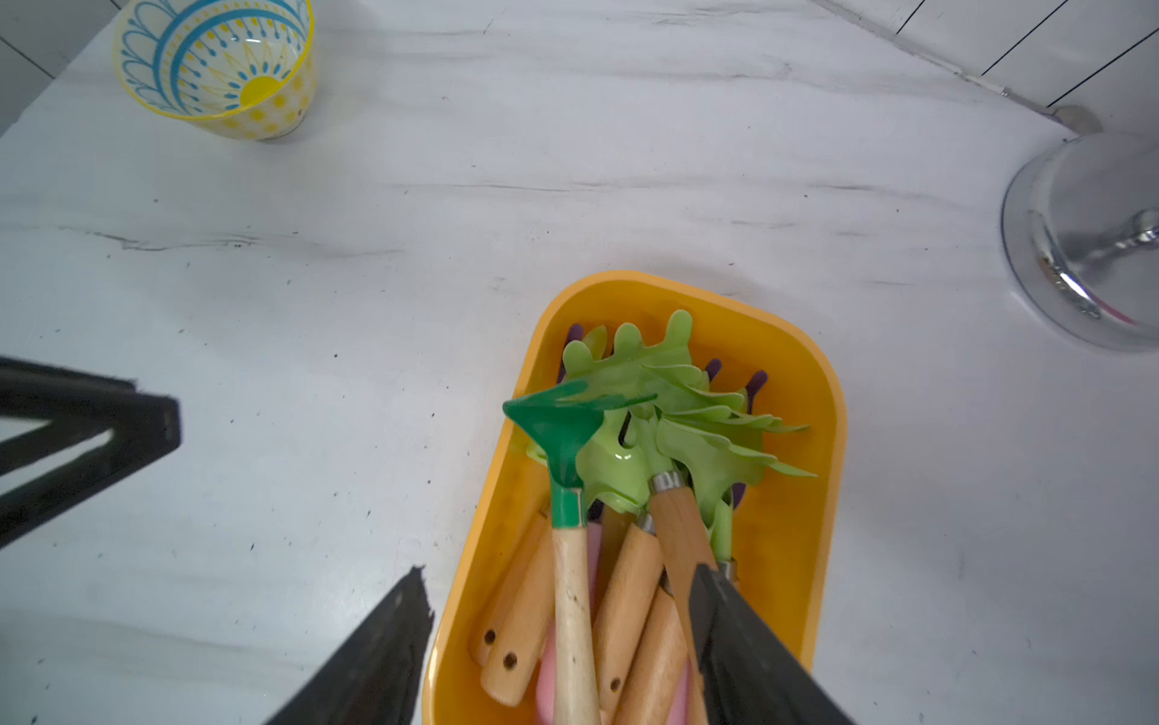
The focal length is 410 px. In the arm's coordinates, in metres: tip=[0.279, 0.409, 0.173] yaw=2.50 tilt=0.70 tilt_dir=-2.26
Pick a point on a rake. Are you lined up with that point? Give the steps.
Rake: at (571, 602)
Spot straight below the gripper: (561, 533)
Offset right in the picture: about 0.005 m
Offset up in the picture: about -0.026 m
Picture right, in the arm's axes = (cos(yaw), sin(yaw)) = (cos(2.50), sin(2.50)) = (-0.801, 0.598)
Picture up, in the arm's axes = (-sin(yaw), cos(yaw)) = (-0.598, -0.801)
Move = offset right * picture right + offset up * picture up = 0.005 * (-0.801, 0.598) + (-0.026) * (-0.598, -0.801) = (0.012, 0.024) m
Goal = tip + move = (0.279, 0.409) + (0.012, 0.024) = (0.291, 0.433) m
Length of the move = sqrt(0.012^2 + 0.024^2) = 0.027 m
Lined up (within 0.02 m)? 0.027 >= 0.02, so no
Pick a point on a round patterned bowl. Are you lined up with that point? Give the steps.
Round patterned bowl: at (217, 62)
Spot straight below the gripper: (561, 533)
Offset right in the picture: about -0.268 m
Offset up in the picture: about 0.307 m
Picture right, in the arm's axes = (cos(yaw), sin(yaw)) = (cos(2.50), sin(2.50)) = (-0.801, 0.598)
Picture up, in the arm's axes = (-sin(yaw), cos(yaw)) = (-0.598, -0.801)
Move = offset right * picture right + offset up * picture up = -0.268 * (-0.801, 0.598) + 0.307 * (-0.598, -0.801) = (0.031, -0.406) m
Goal = tip + move = (0.279, 0.409) + (0.031, -0.406) = (0.310, 0.003) m
Length of the move = sqrt(0.031^2 + (-0.406)^2) = 0.407 m
Lined up (within 0.02 m)? 0.407 >= 0.02, so no
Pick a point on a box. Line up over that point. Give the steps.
Box: at (828, 452)
Spot straight below the gripper: (561, 533)
Offset right in the picture: about 0.124 m
Offset up in the picture: about 0.035 m
Picture right, in the arm's axes = (cos(yaw), sin(yaw)) = (cos(2.50), sin(2.50)) = (-0.801, 0.598)
Picture up, in the arm's axes = (-sin(yaw), cos(yaw)) = (-0.598, -0.801)
Move = offset right * picture right + offset up * picture up = 0.124 * (-0.801, 0.598) + 0.035 * (-0.598, -0.801) = (-0.120, 0.046) m
Goal = tip + move = (0.279, 0.409) + (-0.120, 0.046) = (0.159, 0.455) m
Length of the move = sqrt((-0.120)^2 + 0.046^2) = 0.129 m
Lined up before the move (within 0.02 m)? 0.129 >= 0.02, so no
